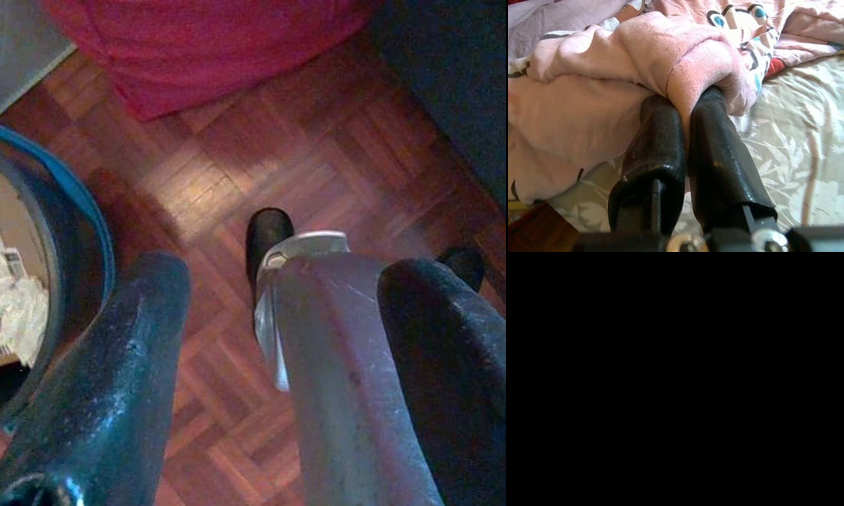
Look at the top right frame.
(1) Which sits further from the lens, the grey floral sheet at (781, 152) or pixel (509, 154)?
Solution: The grey floral sheet at (781, 152).
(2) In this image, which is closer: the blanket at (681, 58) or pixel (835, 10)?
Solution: The blanket at (681, 58).
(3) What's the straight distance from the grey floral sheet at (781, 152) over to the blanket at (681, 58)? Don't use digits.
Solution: Thirty-four centimetres.
